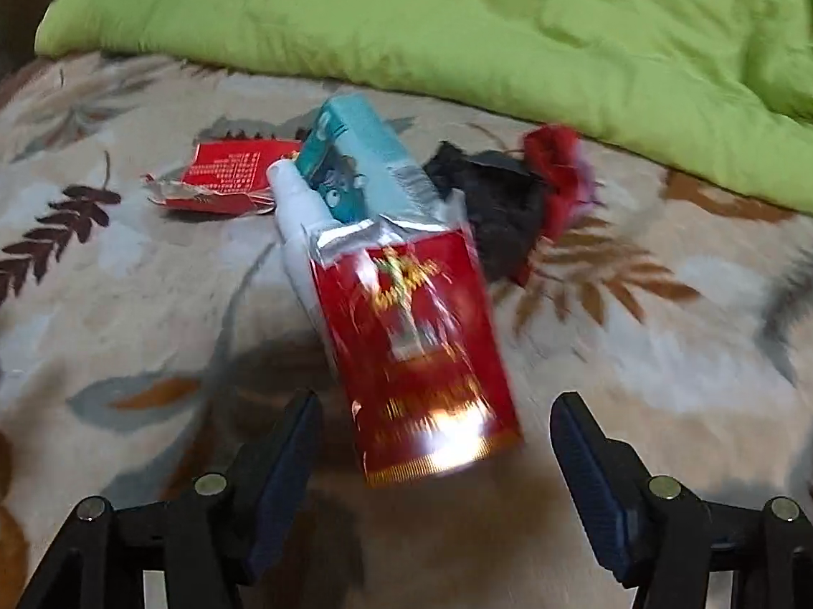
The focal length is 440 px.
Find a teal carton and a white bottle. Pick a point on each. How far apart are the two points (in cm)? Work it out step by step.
Teal carton: at (358, 173), depth ≈ 15.3 cm
White bottle: at (294, 213), depth ≈ 16.5 cm
Difference in the image plane ≈ 3.0 cm
Depth difference = 16.5 - 15.3 = 1.2 cm
Total distance = √(difference in the image plane² + depth difference²) = √(3.0² + 1.2²) = 3.2 cm
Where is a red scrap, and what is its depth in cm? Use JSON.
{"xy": [555, 162], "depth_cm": 18.4}
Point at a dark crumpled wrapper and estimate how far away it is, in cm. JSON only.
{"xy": [502, 213], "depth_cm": 16.1}
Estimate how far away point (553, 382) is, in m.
0.163
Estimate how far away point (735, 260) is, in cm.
21.7
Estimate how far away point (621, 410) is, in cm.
15.7
